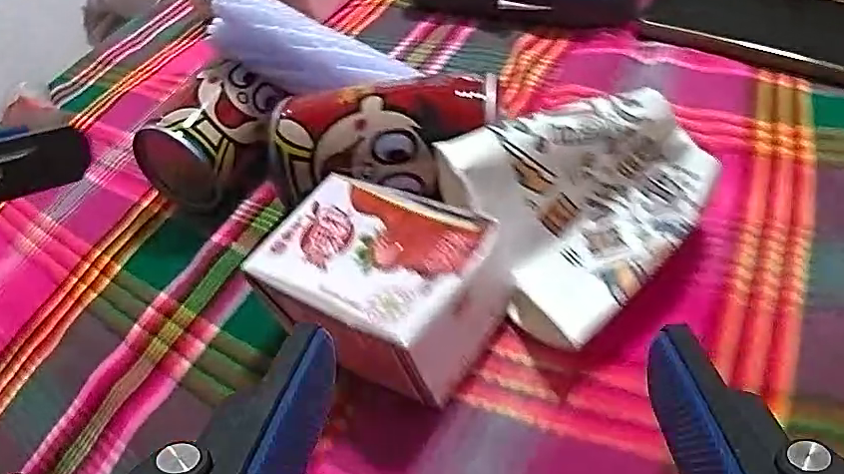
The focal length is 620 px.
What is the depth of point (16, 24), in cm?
106.9
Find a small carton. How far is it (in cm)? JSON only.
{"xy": [408, 280], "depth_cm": 17.2}
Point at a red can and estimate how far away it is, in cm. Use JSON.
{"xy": [369, 132], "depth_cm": 21.2}
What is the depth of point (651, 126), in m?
0.206
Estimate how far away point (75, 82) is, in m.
0.412
